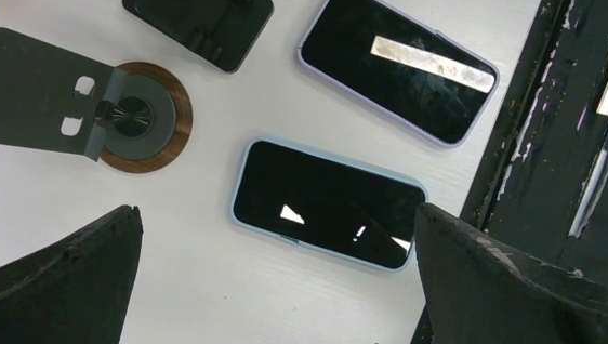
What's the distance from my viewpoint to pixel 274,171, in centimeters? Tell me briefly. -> From the lens, pixel 274,171 is about 37.5 cm away.
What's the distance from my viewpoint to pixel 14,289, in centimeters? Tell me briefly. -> From the lens, pixel 14,289 is about 8.0 cm away.
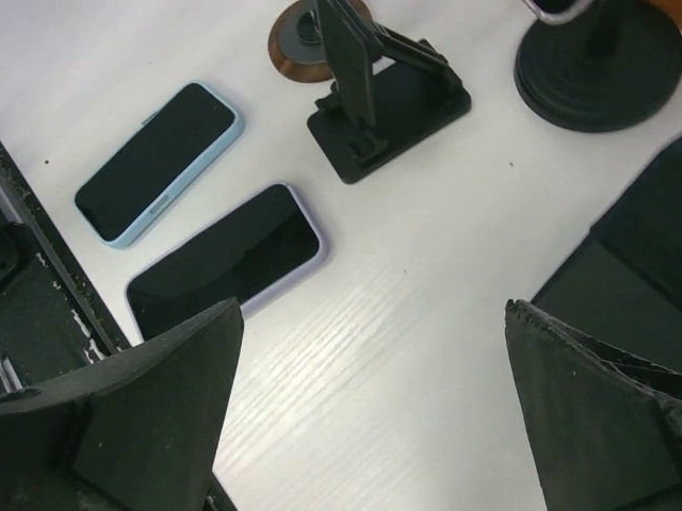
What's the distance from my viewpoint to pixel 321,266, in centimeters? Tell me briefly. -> From the lens, pixel 321,266 is about 33.1 cm away.
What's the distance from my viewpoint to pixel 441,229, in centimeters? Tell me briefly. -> From the lens, pixel 441,229 is about 31.5 cm away.
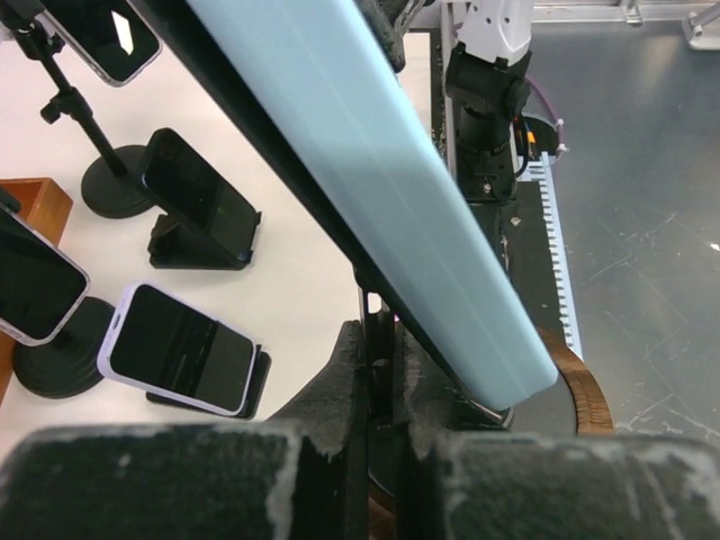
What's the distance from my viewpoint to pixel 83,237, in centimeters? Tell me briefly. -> From the lens, pixel 83,237 is about 60.9 cm away.
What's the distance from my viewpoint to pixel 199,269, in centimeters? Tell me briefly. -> From the lens, pixel 199,269 is about 57.1 cm away.
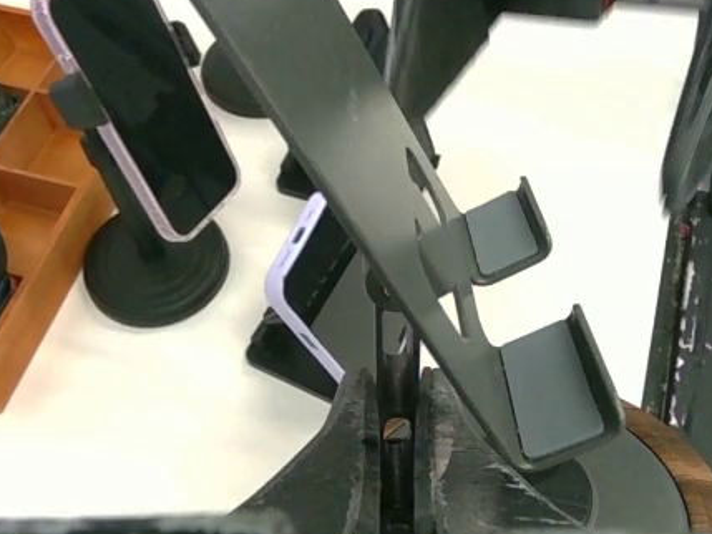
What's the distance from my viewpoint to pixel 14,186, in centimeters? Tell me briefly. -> From the lens, pixel 14,186 is about 59.7 cm away.
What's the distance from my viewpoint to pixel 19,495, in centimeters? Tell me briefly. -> From the lens, pixel 19,495 is about 49.1 cm away.
